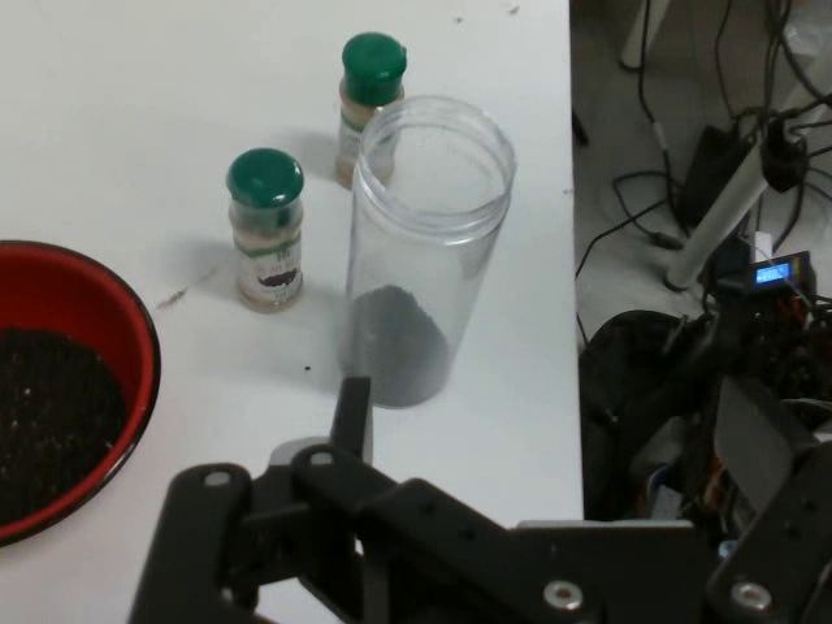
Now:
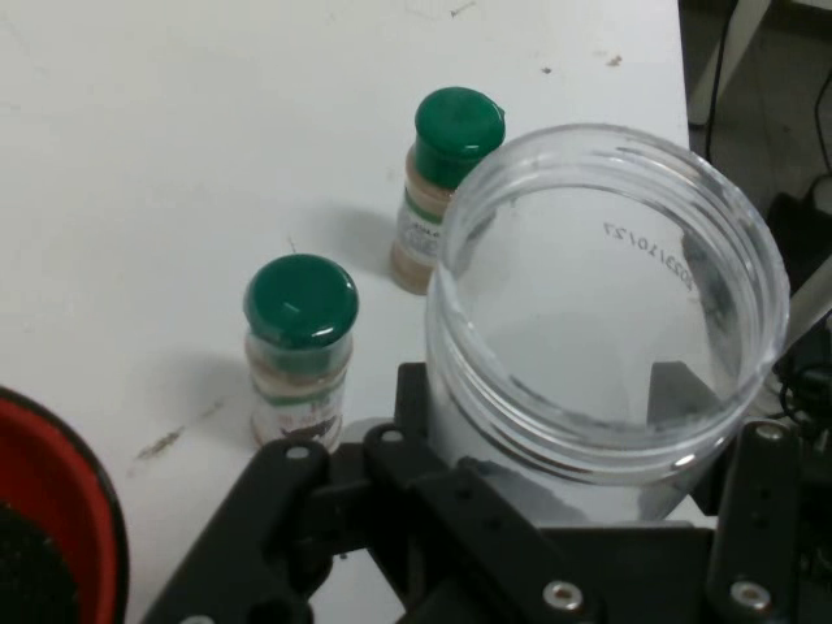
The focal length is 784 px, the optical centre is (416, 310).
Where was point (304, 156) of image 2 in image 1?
[267, 91]
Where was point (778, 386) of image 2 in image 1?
[700, 294]
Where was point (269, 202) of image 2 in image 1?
[242, 127]
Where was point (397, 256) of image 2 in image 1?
[340, 164]
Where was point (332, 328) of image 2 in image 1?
[286, 194]
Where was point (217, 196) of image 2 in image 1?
[201, 124]
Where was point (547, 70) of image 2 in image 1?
[459, 20]
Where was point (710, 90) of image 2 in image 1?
[643, 35]
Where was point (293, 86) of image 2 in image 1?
[256, 37]
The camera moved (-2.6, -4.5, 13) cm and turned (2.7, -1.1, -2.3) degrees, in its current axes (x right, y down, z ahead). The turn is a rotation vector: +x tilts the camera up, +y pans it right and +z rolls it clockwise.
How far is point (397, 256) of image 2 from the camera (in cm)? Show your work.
Same point in image 1: (340, 164)
Lens distortion: small
Without the rotation = (340, 164) rotated by (-2.7, 1.1, 2.3) degrees = (361, 200)
Parallax in y = 200 − 256 = -56 px
Pixels from centre = 200 − 310 = -110 px
Depth = (focal length × move down − pixels from centre × move ahead) ÷ parallax = (784 × (-4.5) − (-110) × 13) ÷ (-56) = (-3528 − (-1430)) ÷ (-56) = -2098 ÷ (-56) = 37.5 cm
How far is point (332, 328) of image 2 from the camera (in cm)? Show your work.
Same point in image 1: (286, 194)
Lens distortion: small
Without the rotation = (286, 194) rotated by (-2.7, 1.1, 2.3) degrees = (306, 227)
Parallax in y = 227 − 328 = -101 px
Pixels from centre = 227 − 310 = -83 px
Depth = (focal length × move down − pixels from centre × move ahead) ÷ parallax = (784 × (-4.5) − (-83) × 13) ÷ (-101) = (-3528 − (-1079)) ÷ (-101) = -2449 ÷ (-101) = 24.2 cm
